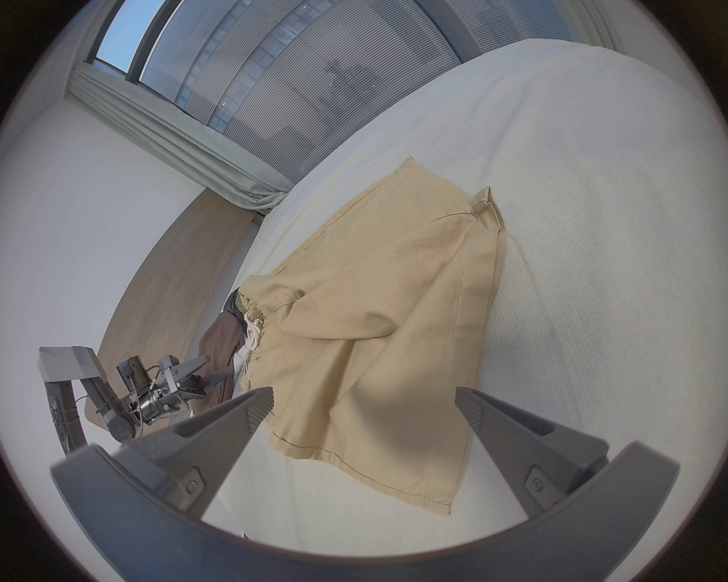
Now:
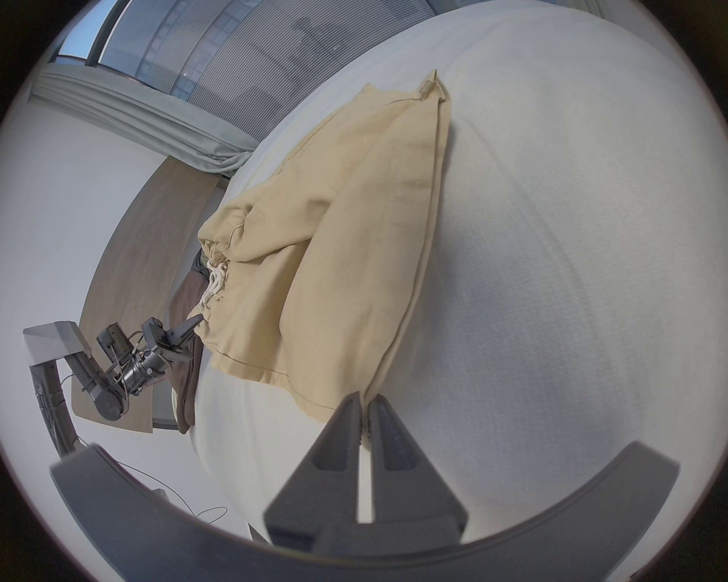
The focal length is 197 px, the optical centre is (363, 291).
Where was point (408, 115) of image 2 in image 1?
[467, 247]
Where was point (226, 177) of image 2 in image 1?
[261, 214]
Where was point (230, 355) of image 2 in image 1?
[287, 440]
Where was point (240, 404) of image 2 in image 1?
[280, 462]
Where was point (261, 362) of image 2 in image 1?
[312, 443]
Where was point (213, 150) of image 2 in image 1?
[250, 188]
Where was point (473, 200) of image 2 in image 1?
[515, 338]
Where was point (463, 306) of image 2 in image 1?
hidden
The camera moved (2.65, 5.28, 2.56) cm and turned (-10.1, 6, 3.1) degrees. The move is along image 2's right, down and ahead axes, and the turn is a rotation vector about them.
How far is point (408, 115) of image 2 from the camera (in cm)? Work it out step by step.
In image 1: (467, 247)
Lens distortion: too large to triangulate
Depth ≈ 9.3 cm
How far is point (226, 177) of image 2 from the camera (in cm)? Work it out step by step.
In image 1: (261, 214)
Lens distortion: too large to triangulate
Depth ≈ 102.0 cm
